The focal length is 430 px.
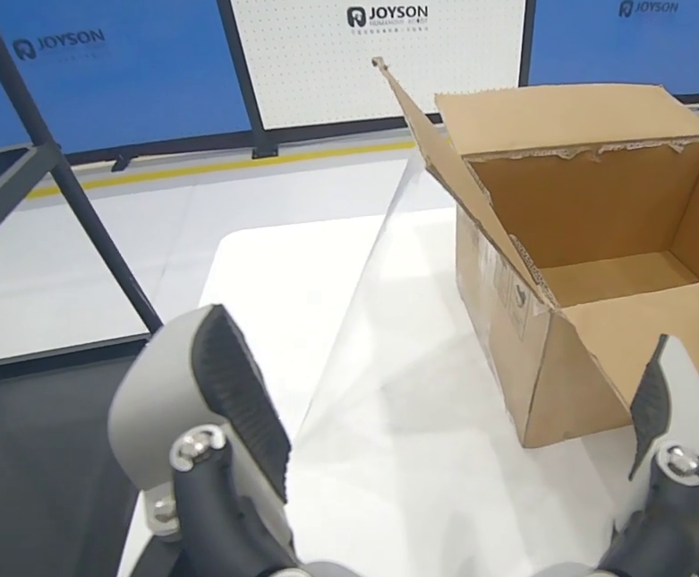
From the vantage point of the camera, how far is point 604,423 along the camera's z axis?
1.034 ft

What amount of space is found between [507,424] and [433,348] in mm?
116

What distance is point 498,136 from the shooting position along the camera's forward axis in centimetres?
43.2

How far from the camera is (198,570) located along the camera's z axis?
73mm

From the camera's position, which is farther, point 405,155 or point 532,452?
point 405,155

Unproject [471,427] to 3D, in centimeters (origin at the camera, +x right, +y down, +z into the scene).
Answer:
(10.5, 12.2, 35.7)

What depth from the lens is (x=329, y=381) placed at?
0.431 metres

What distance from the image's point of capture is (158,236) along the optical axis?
202.0 centimetres

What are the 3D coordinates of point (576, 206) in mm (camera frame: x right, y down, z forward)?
(255, -96, 453)

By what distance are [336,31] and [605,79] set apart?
1.576 meters

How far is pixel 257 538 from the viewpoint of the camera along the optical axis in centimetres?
7.5

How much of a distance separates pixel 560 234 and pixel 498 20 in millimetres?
2262

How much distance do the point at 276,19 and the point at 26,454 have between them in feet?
7.063

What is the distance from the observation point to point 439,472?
1.090 feet

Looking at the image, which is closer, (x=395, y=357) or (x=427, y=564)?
(x=427, y=564)

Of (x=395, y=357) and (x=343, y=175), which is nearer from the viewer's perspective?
(x=395, y=357)

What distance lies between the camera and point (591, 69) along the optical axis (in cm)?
233.9
